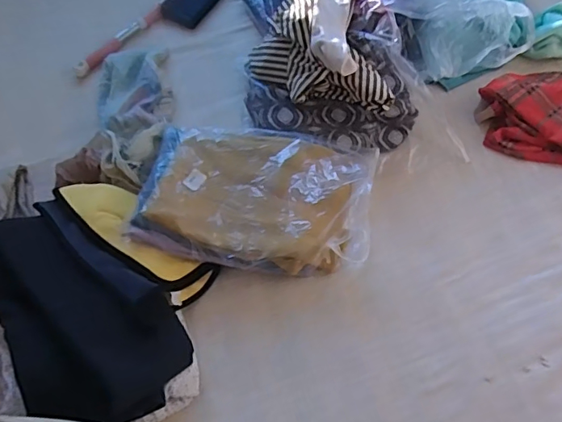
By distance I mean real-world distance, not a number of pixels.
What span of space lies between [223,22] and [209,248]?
53.1cm

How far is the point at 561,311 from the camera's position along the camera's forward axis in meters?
0.713

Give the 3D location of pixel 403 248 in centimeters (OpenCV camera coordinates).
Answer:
(19.8, 6.0, 77.8)

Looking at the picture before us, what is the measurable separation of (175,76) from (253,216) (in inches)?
14.84

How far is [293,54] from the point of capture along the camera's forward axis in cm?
85.0

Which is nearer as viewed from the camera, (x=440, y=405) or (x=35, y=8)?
(x=440, y=405)

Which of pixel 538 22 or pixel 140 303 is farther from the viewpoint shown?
pixel 538 22

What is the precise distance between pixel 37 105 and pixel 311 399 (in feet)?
2.444

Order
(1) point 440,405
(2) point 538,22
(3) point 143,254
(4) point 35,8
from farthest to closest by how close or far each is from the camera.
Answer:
(4) point 35,8 > (2) point 538,22 > (3) point 143,254 > (1) point 440,405

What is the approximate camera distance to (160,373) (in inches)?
26.40

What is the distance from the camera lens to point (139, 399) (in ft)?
2.110

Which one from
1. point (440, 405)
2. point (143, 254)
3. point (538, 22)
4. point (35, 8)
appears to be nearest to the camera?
point (440, 405)

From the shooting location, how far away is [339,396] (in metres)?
0.687

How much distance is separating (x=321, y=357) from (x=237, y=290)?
16.1 cm

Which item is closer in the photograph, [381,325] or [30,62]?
[381,325]

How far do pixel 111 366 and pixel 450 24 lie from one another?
0.749m

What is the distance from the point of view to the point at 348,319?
733 millimetres

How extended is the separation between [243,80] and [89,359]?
57.3 cm

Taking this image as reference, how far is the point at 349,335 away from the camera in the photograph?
72.3cm

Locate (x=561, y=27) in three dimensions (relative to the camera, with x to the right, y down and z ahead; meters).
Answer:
(0.549, -0.358, 0.905)

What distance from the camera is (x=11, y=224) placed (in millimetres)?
732

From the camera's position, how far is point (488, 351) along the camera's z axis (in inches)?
27.40

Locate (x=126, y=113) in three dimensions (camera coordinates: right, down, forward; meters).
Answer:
(-0.267, -0.171, 0.886)
